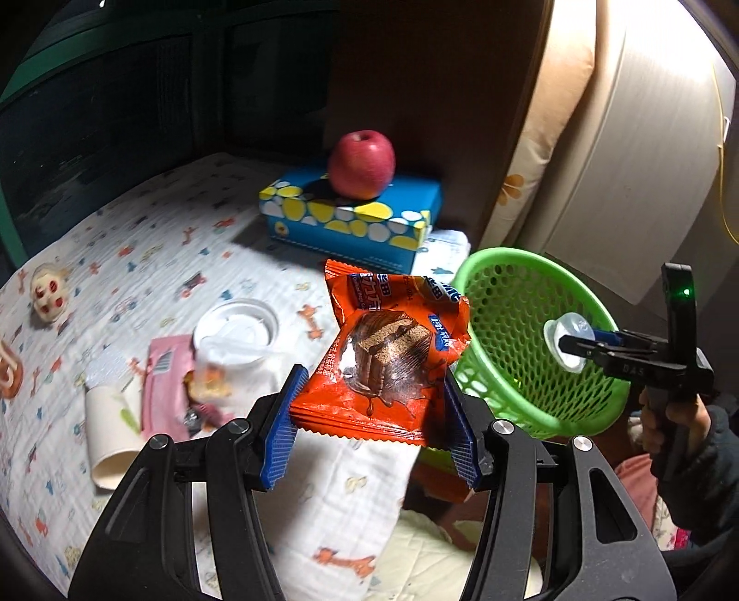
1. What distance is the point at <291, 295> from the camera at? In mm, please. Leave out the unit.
337
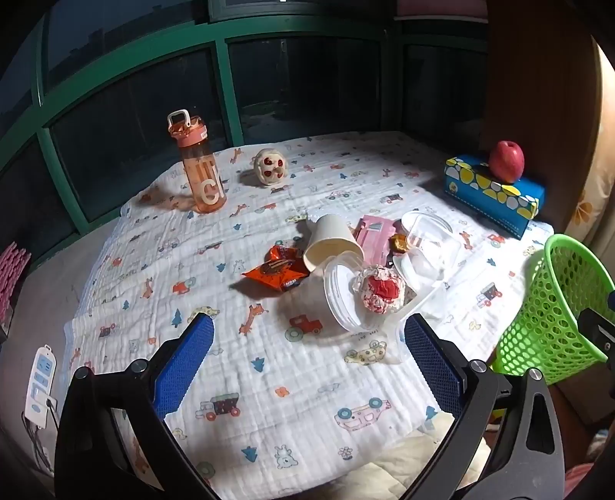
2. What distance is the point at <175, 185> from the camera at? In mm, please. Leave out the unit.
612
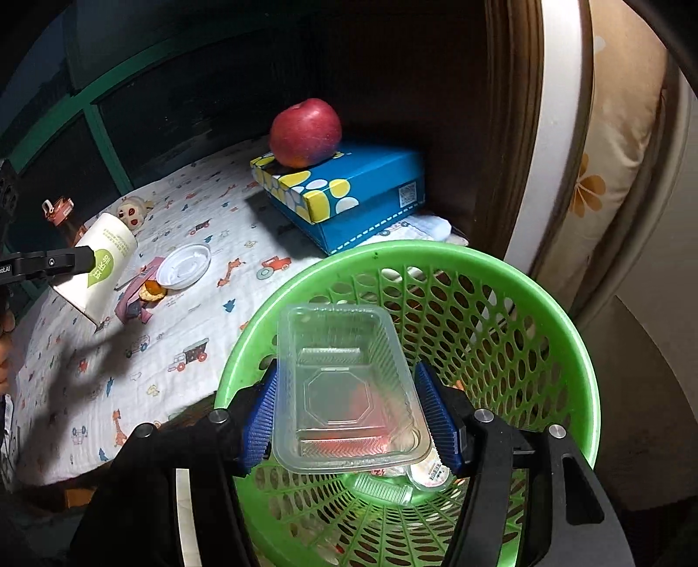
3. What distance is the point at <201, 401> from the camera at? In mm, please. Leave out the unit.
214
